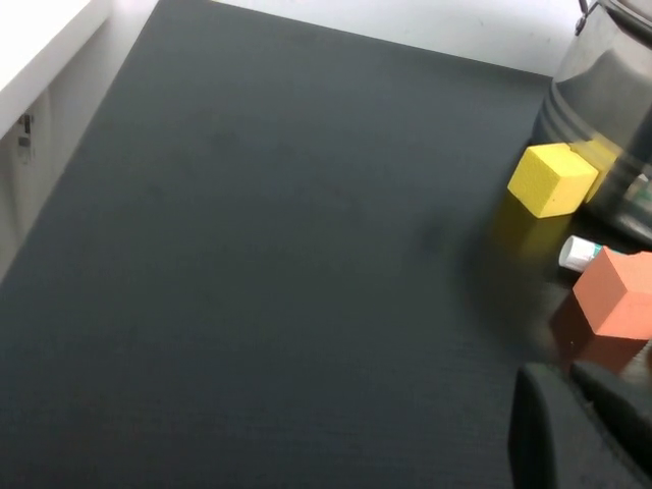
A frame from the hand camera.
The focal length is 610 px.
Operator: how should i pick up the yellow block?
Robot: grip it gently by two opposite sides, keeping clear of the shiny container
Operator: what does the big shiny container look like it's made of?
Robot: polished metal, maybe stainless steel
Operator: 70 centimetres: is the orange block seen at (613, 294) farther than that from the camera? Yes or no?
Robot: no
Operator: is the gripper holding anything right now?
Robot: no, it doesn't look like it's holding anything.
